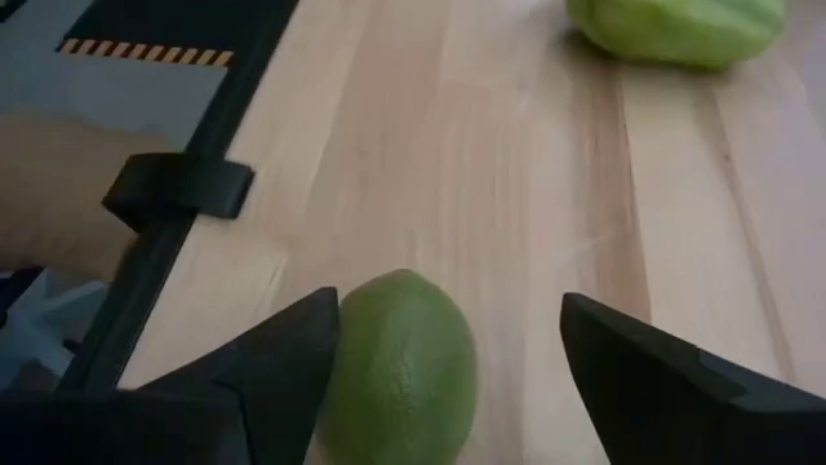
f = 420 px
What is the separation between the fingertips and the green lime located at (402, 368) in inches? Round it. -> approx. 1 in
